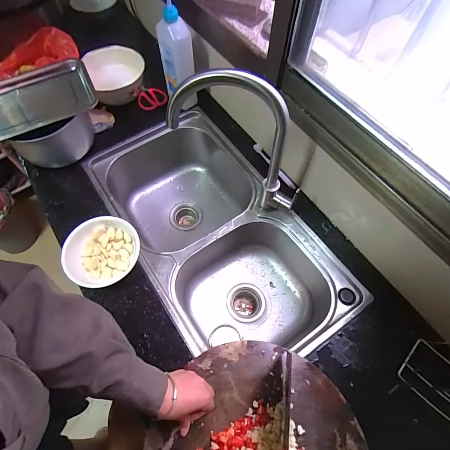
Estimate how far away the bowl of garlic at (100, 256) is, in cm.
64.4
